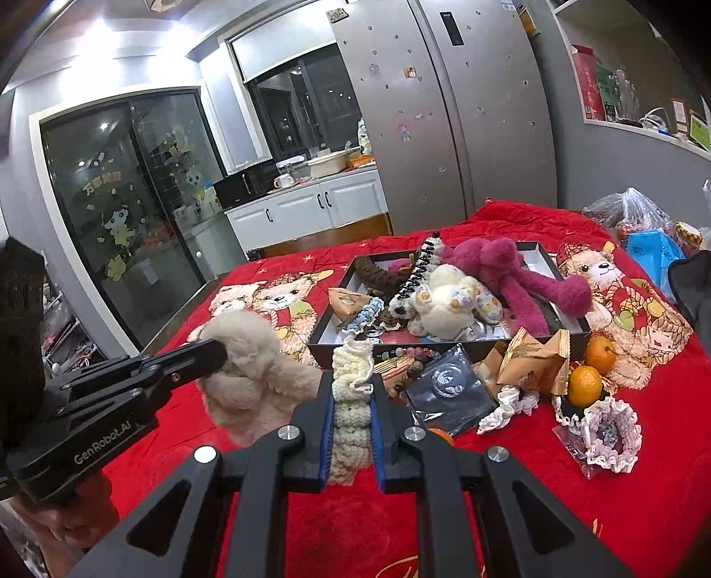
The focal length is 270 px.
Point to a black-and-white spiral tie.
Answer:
[420, 267]

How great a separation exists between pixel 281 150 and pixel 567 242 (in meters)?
2.31

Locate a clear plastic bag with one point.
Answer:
(449, 387)

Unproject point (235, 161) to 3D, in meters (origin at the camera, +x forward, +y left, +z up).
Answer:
(2.036, 1.023, 1.299)

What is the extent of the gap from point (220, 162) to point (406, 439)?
262.0 cm

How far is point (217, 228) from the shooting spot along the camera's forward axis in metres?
2.07

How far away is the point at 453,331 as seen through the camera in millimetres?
257

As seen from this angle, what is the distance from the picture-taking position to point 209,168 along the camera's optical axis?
6.365 feet

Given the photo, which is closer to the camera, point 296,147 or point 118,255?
point 118,255

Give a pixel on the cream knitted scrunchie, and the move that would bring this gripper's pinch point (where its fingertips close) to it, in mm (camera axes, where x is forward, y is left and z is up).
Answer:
(353, 391), offset (-30, 0, 5)

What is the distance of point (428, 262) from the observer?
0.33 metres

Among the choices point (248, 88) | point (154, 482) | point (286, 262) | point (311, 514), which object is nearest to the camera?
point (311, 514)

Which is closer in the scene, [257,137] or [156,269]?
[156,269]

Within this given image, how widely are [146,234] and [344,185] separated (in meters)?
1.38

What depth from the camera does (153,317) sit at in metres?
1.50

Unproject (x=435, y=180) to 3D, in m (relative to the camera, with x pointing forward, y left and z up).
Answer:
(1.127, -0.397, 0.588)

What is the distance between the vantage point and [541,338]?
0.21m

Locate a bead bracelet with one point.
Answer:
(407, 360)

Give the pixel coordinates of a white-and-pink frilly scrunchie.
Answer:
[611,438]

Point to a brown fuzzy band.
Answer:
(378, 276)

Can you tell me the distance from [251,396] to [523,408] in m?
0.22

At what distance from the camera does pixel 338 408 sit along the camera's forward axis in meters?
0.10

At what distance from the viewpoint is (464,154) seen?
1.01m
